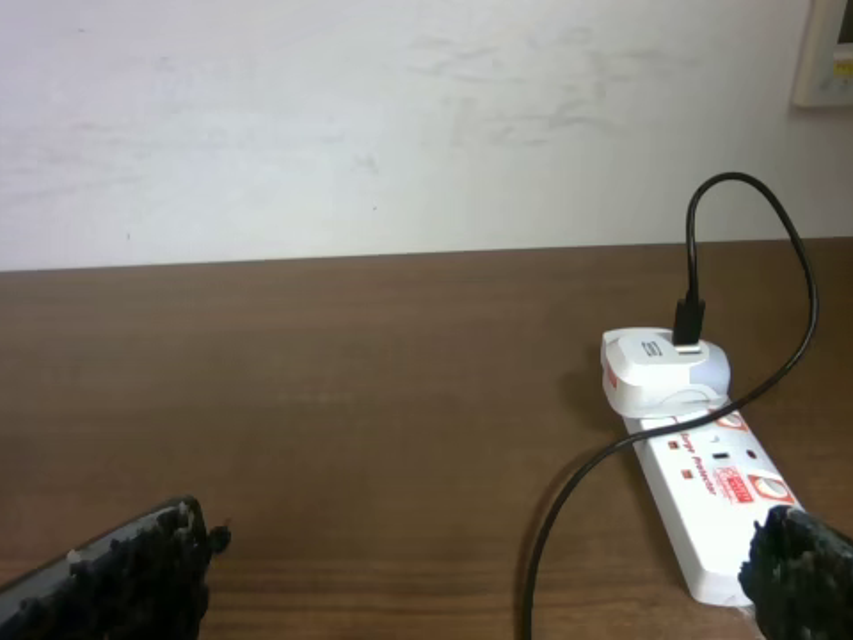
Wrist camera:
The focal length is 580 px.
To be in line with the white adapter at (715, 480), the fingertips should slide 12 cm right.
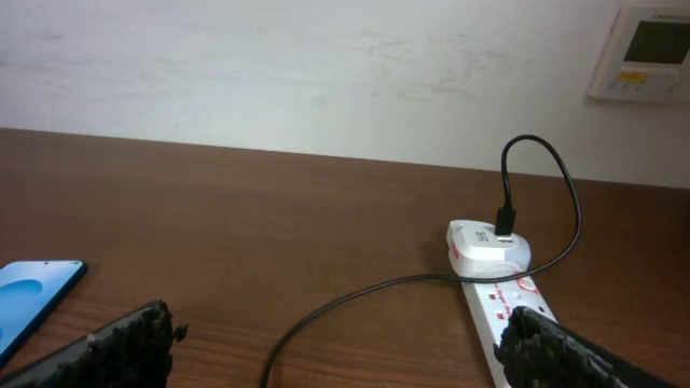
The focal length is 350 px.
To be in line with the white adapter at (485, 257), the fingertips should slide 13 cm right.
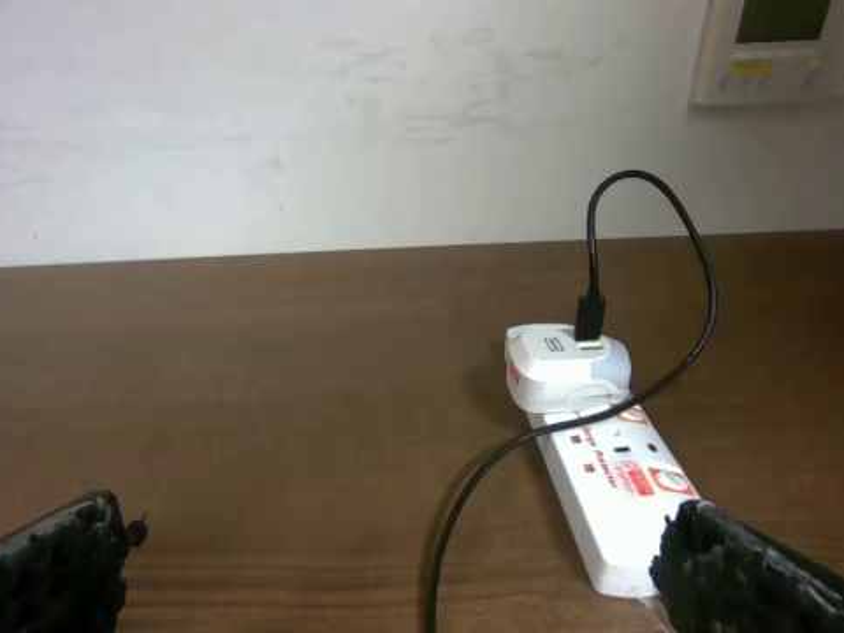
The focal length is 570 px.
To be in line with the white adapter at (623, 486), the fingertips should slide 11 cm right.
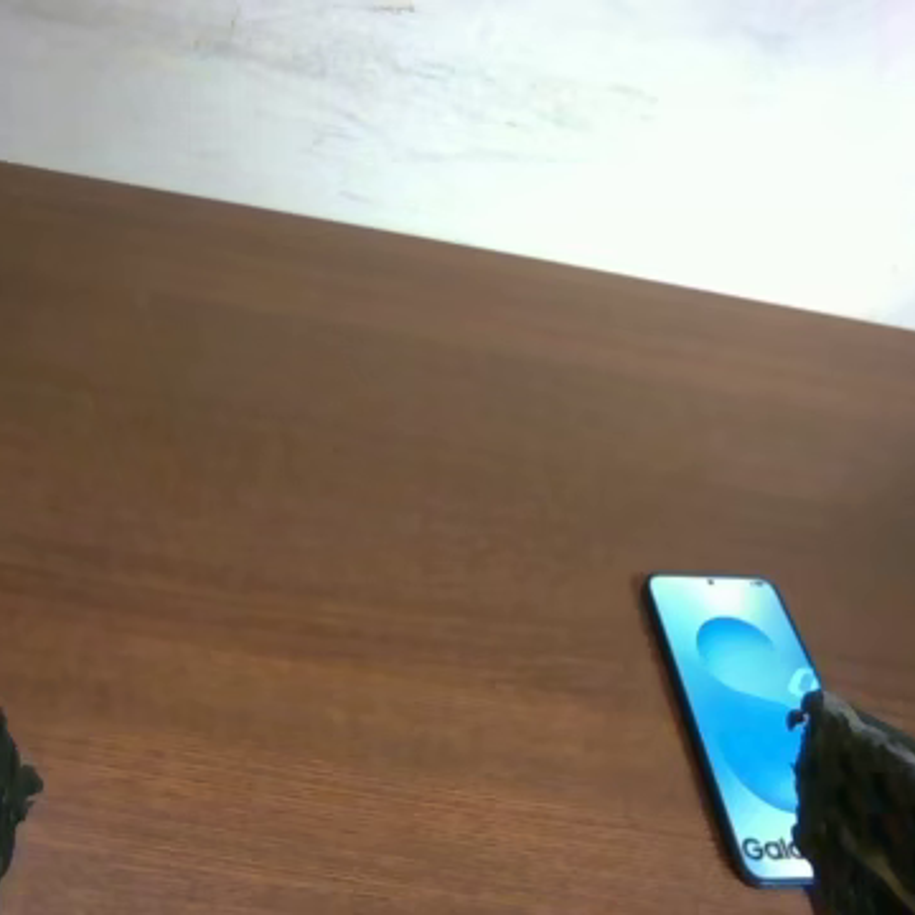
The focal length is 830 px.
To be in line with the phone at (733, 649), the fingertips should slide 16 cm right.
